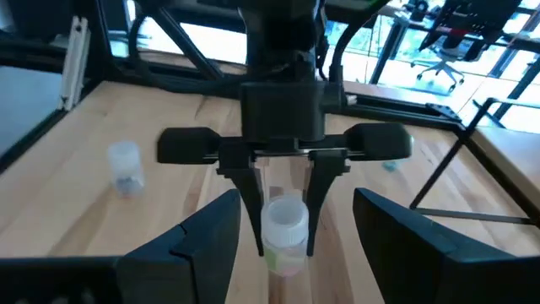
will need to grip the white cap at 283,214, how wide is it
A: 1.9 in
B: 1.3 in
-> B
